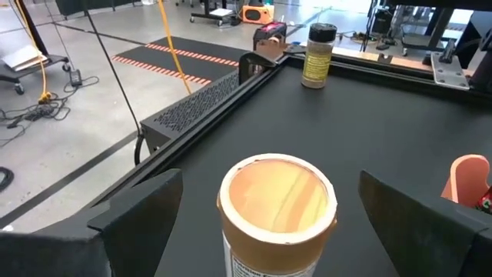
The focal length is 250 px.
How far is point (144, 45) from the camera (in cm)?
319.0
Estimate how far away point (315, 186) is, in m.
0.130
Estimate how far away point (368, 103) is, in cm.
41.9
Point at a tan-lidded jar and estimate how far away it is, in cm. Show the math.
Position in the image: (277, 199)
Opposite edges: (221, 215), (335, 215)
Span in pixels = 335 − 221 = 114 px
Physical span ≈ 5.3 cm
Depth = focal length × physical span ÷ span in pixels = 250 × 5.3 ÷ 114 = 11.6 cm
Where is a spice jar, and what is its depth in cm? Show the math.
Position in the image: (321, 30)
Opposite edges: (313, 87), (324, 23)
Span in pixels = √((324 − 313)² + (87 − 23)²) = 65 px
Physical span ≈ 10.9 cm
Depth = focal length × physical span ÷ span in pixels = 250 × 10.9 ÷ 65 = 41.9 cm
